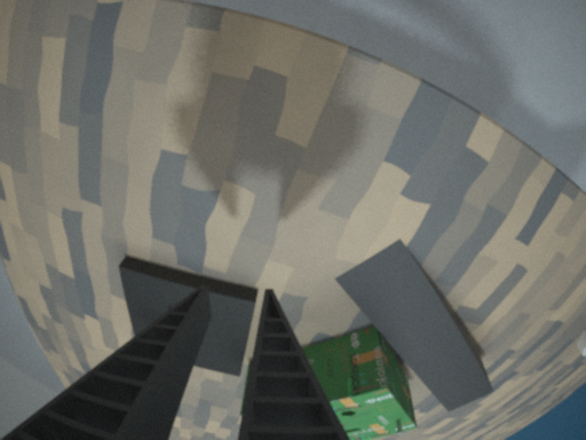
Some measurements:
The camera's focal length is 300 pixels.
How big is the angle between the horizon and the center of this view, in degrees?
59 deg.
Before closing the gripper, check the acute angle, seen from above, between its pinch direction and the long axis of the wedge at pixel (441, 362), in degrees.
48 deg.
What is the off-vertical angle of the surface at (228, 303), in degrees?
89 deg.
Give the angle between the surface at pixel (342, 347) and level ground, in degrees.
90 deg.
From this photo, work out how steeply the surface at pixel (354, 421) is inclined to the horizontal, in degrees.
1 deg.
